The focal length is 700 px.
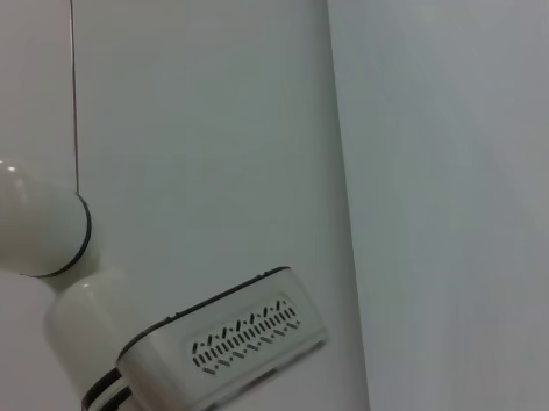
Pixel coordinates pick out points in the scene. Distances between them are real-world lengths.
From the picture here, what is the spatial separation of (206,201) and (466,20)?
34.0 centimetres

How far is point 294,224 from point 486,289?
263 millimetres

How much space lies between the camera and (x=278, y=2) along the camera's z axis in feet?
2.877

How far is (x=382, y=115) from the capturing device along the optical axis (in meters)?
0.780

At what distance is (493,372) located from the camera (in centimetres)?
63.4

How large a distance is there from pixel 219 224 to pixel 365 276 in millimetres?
179

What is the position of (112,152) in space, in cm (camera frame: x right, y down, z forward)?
(-18.1, -5.9, 78.5)

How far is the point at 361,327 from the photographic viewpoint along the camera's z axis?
0.840 metres

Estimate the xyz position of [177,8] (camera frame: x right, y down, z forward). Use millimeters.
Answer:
(-115, -233, 835)

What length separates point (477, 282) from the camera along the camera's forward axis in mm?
651

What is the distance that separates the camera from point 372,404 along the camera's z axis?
2.610 ft

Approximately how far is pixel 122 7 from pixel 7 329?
38.0 centimetres

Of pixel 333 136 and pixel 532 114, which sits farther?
pixel 333 136

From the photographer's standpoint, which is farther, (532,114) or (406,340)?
(406,340)

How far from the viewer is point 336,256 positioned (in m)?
0.846

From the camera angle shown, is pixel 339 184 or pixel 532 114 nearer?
pixel 532 114

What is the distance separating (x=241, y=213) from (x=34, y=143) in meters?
0.240

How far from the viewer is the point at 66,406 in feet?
2.402

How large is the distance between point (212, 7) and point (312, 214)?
0.906 feet

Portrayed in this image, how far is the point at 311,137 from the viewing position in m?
0.861

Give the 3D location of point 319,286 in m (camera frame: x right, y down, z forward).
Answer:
(0.053, 0.096, 0.834)
